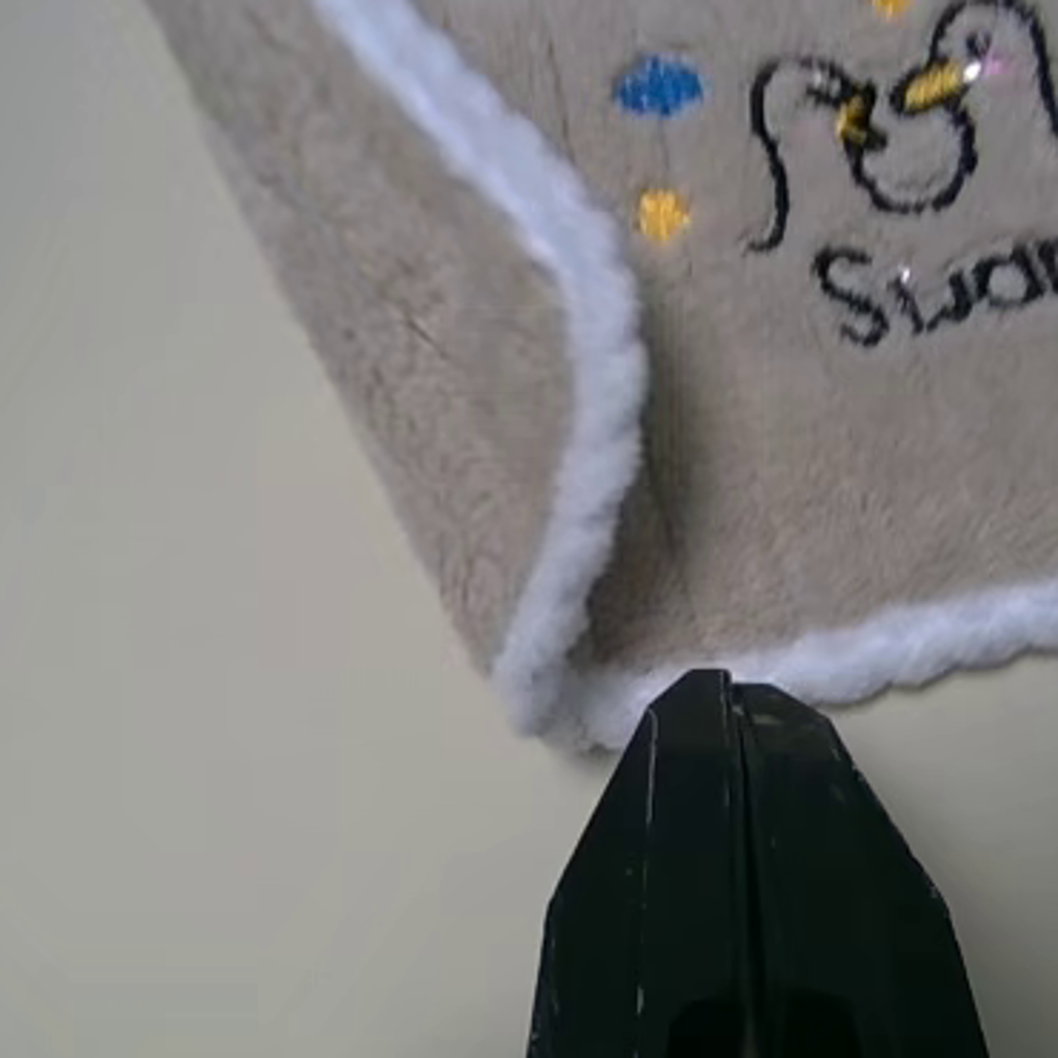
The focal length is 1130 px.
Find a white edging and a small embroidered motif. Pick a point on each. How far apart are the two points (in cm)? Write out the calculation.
White edging: at (493, 150), depth ≈ 13.9 cm
Small embroidered motif: at (659, 87), depth ≈ 15.6 cm
Difference in the image plane ≈ 2.7 cm
Depth difference = 15.6 − 13.9 = 1.7 cm
Straight-line distance = √(difference in the image plane² + depth difference²) = √(2.7² + 1.7²) = 3.2 cm
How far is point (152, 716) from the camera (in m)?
0.147
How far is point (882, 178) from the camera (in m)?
0.153
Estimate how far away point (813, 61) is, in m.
0.156
